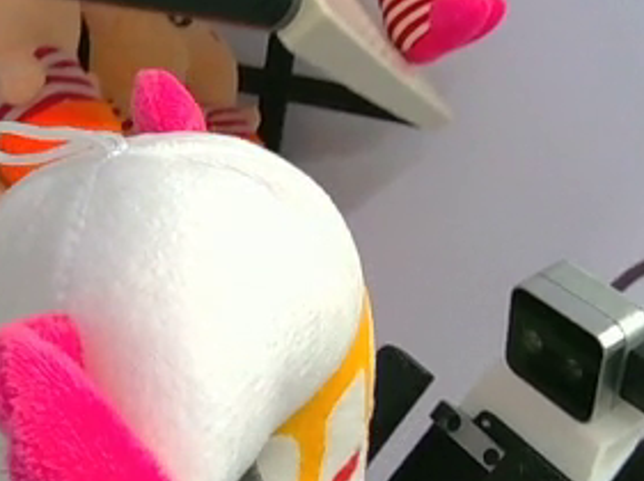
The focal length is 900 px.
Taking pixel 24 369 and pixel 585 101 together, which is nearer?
pixel 24 369

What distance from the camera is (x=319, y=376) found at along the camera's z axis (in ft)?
0.457

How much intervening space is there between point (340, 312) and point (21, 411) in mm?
58

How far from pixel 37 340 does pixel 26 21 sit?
1.373ft

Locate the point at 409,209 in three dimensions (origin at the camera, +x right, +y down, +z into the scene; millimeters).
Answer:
(80, -27, 870)

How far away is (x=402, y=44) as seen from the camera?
0.712 meters

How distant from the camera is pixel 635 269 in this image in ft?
2.632

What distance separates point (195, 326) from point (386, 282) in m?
0.767

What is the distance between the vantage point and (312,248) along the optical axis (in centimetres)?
13.7

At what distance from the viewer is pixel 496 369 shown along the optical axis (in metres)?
0.334

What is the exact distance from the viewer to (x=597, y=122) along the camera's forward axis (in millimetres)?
824

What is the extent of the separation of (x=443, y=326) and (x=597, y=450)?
557 millimetres

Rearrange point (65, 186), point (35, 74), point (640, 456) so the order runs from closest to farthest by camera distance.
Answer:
1. point (65, 186)
2. point (640, 456)
3. point (35, 74)

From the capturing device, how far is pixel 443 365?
860mm

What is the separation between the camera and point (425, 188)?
2.842ft

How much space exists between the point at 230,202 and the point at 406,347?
75.4 cm

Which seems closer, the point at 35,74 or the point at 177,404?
the point at 177,404

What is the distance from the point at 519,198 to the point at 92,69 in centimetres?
41.5

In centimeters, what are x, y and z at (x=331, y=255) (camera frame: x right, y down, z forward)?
(0.1, 0.3, 14.1)

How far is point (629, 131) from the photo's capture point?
0.817m

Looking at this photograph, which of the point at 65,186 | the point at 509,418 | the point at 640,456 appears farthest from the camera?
the point at 640,456

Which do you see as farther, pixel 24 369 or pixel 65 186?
pixel 65 186

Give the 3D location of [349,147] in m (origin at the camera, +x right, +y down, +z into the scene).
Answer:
(0.024, -0.086, 0.886)
